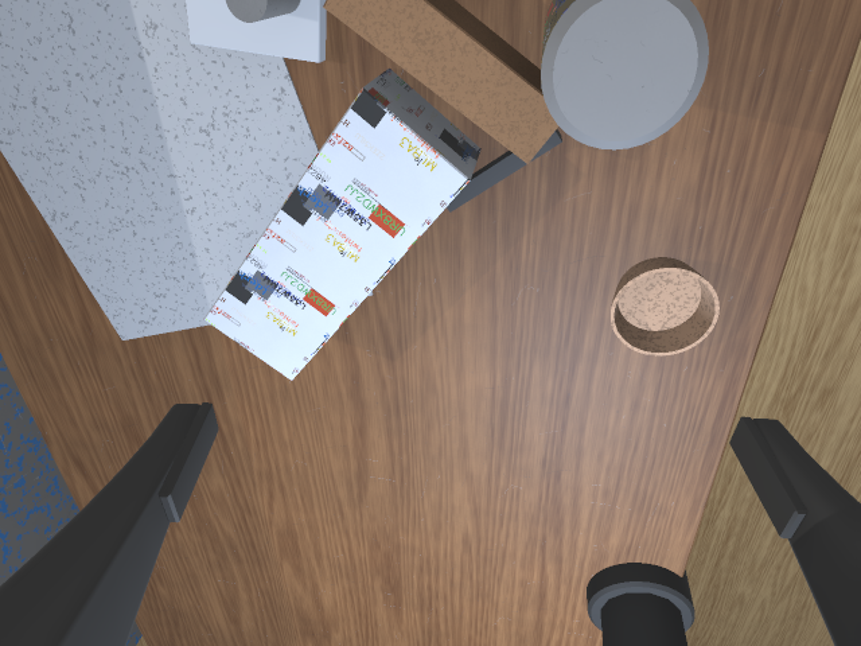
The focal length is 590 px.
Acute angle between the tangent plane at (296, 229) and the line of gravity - 90 deg
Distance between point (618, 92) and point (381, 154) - 13.5cm
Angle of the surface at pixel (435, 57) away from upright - 90 deg
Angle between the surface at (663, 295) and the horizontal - 0 deg
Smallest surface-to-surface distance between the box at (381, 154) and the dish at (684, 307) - 11.4cm
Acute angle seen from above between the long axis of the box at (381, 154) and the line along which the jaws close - 53 deg
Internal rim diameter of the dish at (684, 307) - 5.7cm
